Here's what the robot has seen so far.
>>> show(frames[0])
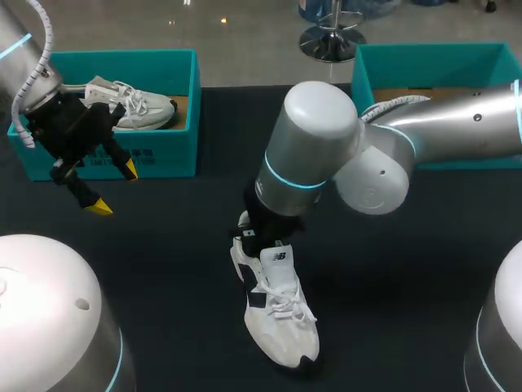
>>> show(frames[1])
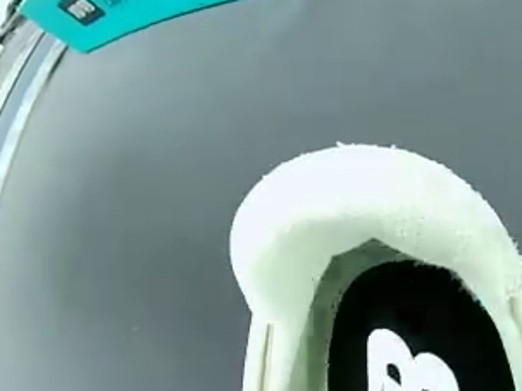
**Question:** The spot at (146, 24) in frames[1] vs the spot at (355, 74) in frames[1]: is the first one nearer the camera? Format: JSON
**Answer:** {"value": false}

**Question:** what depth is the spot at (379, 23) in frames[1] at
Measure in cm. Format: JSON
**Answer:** {"value_cm": 20.4}

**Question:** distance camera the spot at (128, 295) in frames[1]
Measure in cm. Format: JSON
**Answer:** {"value_cm": 23.1}

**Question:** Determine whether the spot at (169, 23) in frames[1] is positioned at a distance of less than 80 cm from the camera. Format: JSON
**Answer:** {"value": true}

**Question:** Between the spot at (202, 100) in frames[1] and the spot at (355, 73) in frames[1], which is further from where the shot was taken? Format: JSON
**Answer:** {"value": "spot at (202, 100) in frames[1]"}

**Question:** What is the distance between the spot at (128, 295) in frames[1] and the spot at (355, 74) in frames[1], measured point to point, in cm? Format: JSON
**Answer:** {"value_cm": 19.7}

